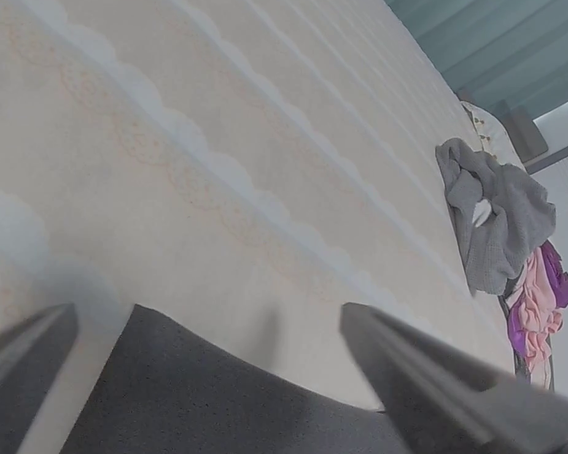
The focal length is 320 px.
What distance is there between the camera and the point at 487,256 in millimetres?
354

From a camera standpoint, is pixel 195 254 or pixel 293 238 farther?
pixel 293 238

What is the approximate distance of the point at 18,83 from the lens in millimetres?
78

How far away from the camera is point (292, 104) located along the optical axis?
0.20 meters

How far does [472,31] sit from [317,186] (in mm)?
1512

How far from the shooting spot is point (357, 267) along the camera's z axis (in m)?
0.20

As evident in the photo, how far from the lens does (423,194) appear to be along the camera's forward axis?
343mm

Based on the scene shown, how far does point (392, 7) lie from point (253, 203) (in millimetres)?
1460

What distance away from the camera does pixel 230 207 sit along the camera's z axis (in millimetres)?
138

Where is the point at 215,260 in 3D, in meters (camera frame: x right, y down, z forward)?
(-0.026, 0.014, 0.125)

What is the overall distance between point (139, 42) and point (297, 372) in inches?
6.66

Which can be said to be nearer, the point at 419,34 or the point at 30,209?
the point at 30,209

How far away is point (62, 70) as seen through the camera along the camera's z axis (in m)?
0.09

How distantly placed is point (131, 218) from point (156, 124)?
1.72 inches

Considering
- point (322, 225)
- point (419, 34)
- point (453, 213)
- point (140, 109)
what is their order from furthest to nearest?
point (419, 34)
point (453, 213)
point (322, 225)
point (140, 109)

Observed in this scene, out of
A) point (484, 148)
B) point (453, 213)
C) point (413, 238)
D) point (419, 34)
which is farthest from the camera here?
point (419, 34)

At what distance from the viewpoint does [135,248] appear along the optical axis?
102 mm

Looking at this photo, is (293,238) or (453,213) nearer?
(293,238)

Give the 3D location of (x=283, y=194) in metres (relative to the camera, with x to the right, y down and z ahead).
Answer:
(0.000, -0.017, 0.168)

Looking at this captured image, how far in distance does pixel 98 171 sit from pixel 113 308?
47mm

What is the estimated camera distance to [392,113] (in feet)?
1.20

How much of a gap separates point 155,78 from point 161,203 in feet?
0.20

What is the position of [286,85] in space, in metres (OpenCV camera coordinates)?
(0.004, -0.096, 0.206)
